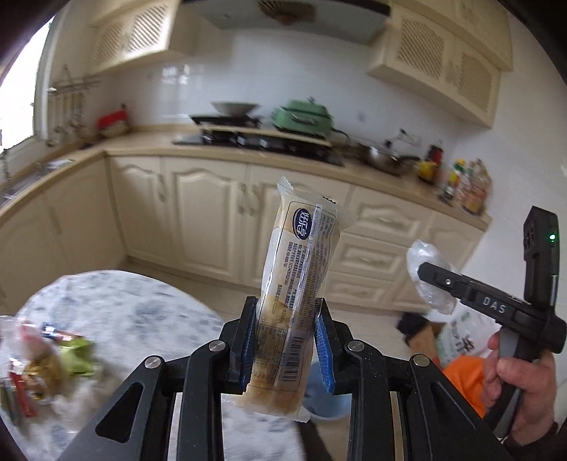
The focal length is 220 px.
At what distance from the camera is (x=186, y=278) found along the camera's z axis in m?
1.22

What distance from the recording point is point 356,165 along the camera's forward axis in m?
0.94

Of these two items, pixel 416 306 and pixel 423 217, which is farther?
pixel 416 306

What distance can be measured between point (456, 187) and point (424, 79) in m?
0.57

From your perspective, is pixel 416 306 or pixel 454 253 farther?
pixel 416 306

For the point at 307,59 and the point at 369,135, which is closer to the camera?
the point at 307,59

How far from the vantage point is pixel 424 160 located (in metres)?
1.17

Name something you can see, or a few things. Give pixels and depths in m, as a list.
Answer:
- table [134, 305]: 0.272 m
- upright snack wrapper [296, 294]: 0.103 m

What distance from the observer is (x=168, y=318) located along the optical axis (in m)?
0.27

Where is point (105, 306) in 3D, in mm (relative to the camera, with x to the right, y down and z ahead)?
(-276, 89, 253)

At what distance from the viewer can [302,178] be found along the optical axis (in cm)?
83.1

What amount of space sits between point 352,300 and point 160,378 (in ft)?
3.99

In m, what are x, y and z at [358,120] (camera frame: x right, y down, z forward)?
(0.420, -0.743, 1.113)

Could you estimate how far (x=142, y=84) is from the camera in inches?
39.96

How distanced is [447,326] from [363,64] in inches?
61.50

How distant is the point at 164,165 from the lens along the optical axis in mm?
835

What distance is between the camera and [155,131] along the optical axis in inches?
45.48

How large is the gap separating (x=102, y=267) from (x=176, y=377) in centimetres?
131.7
